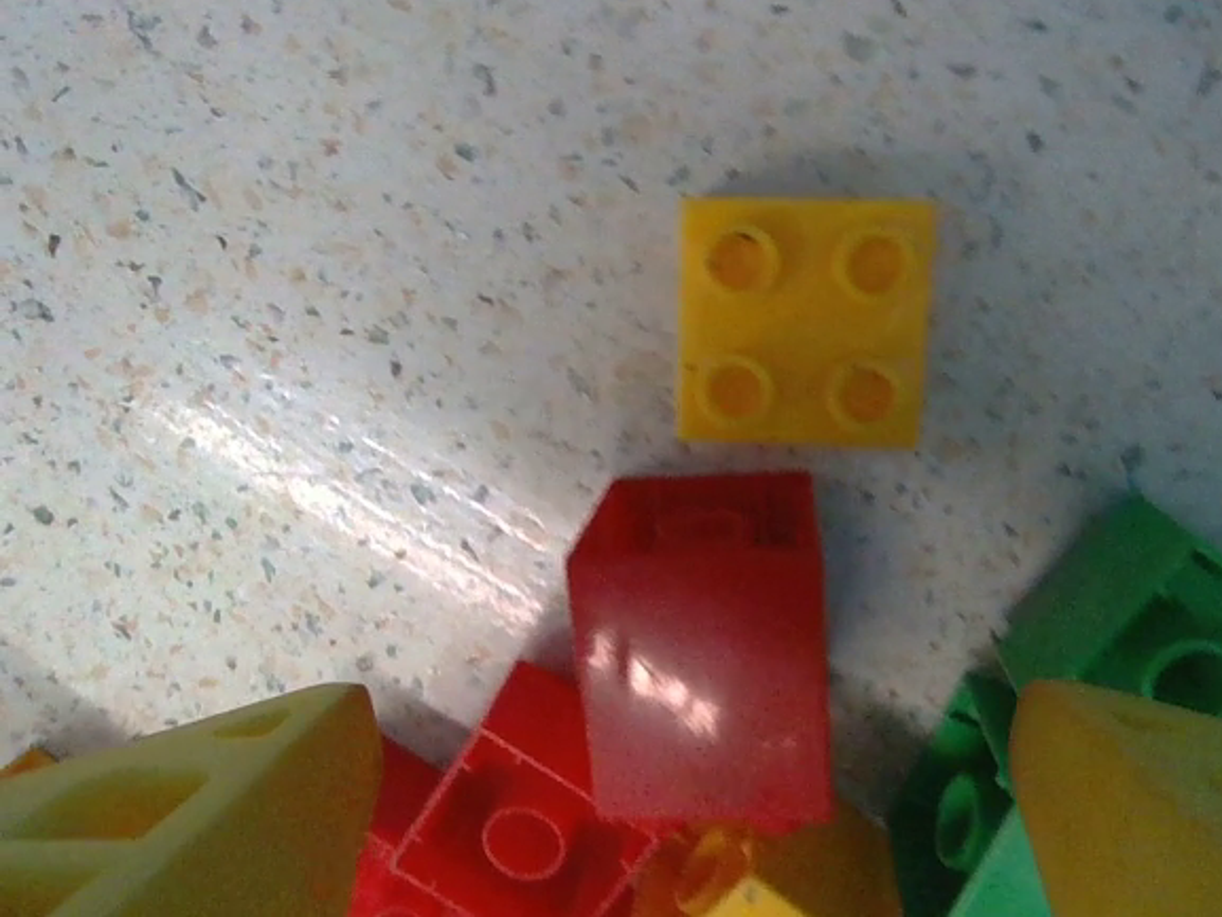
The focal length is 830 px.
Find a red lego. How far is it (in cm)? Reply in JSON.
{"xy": [693, 568], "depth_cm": 10.1}
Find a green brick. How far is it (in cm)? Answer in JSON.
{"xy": [1146, 610], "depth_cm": 10.9}
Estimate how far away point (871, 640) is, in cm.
13.4
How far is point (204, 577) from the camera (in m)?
0.144
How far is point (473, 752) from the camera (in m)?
0.129
